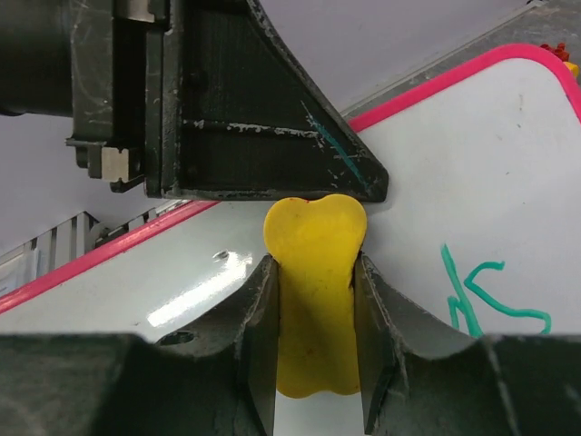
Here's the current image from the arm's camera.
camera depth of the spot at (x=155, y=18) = 11 centimeters
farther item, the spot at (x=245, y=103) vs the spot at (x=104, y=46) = the spot at (x=245, y=103)
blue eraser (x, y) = not in the image
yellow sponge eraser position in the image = (x=316, y=290)
